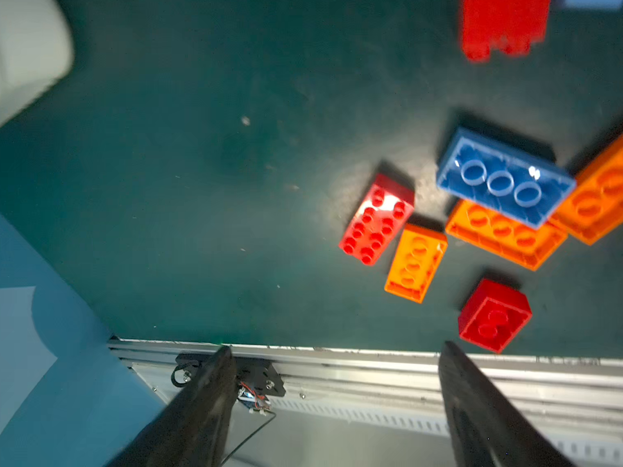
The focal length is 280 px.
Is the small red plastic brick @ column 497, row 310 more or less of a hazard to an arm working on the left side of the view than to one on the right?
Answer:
less
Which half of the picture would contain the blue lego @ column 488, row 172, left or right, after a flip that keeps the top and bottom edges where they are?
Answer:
left
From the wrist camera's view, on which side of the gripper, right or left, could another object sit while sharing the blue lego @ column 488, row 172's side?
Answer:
right
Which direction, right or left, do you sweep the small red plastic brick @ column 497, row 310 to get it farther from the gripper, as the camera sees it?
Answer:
right
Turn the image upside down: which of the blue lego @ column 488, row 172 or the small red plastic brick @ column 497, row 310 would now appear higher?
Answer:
the small red plastic brick
